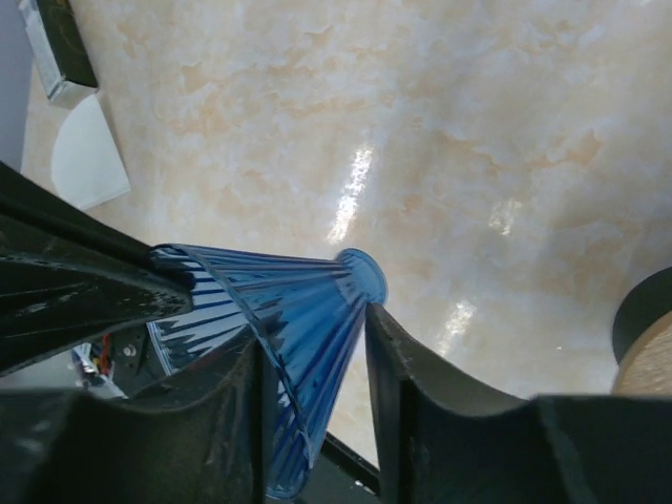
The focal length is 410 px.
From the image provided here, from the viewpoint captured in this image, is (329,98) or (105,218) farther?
(105,218)

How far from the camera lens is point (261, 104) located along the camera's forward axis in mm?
364

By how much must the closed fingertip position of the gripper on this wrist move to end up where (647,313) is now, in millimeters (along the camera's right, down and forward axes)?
(151, 7, 44)

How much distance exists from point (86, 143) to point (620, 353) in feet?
1.900

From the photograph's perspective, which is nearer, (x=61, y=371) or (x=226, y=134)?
(x=226, y=134)

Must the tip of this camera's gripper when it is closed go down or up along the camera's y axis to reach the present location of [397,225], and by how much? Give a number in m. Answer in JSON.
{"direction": "up", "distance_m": 0.043}

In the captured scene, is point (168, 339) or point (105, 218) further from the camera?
point (105, 218)

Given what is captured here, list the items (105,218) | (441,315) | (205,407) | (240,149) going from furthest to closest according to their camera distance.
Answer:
1. (105,218)
2. (240,149)
3. (441,315)
4. (205,407)

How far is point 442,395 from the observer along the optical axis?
72mm

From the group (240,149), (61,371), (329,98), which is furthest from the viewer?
(61,371)

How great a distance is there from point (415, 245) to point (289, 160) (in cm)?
13.4

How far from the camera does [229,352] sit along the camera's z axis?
9.7 centimetres

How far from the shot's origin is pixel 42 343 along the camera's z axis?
0.143 m

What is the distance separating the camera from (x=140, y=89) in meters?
0.447

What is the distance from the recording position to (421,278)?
30.2 cm

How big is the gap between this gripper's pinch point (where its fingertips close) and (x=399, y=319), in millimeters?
175

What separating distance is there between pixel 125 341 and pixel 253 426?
460 mm

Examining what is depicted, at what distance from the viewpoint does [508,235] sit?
269 millimetres

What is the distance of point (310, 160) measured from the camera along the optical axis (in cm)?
34.3

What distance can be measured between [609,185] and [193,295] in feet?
0.776

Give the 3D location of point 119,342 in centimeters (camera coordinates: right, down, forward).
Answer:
(-25.9, 10.4, 48.8)

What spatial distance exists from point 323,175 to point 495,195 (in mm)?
135

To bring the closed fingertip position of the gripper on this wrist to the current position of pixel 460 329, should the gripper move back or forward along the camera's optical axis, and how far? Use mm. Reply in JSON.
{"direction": "forward", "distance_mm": 141}

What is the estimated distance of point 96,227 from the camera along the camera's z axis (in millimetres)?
141

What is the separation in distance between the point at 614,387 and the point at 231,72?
0.376m

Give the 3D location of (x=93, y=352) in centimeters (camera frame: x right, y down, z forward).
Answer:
(-31.6, 12.6, 53.2)

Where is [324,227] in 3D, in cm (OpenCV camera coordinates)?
(-0.9, -2.3, 34.0)
